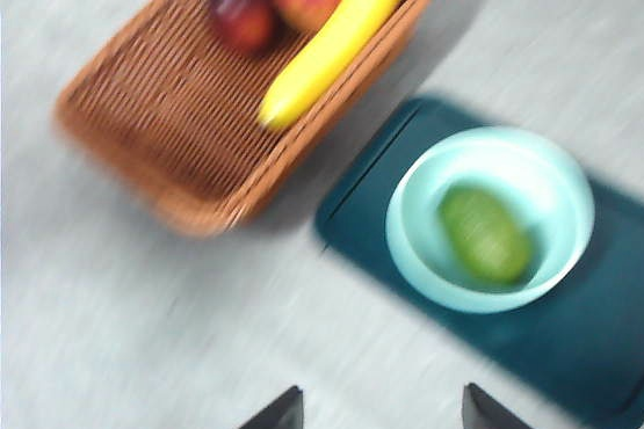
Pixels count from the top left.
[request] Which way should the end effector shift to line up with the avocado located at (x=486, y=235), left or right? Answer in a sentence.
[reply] Horizontally, the avocado located at (x=486, y=235) is offset from the gripper to the right.
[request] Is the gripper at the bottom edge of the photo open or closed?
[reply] The gripper is open.
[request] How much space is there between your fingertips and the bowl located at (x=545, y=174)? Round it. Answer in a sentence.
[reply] Right now, the bowl located at (x=545, y=174) is 10 in from the gripper tips.
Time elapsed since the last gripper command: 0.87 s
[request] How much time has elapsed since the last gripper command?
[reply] 0.87 s
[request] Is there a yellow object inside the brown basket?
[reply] Yes, there is.
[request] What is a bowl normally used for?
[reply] Holding or serving food.
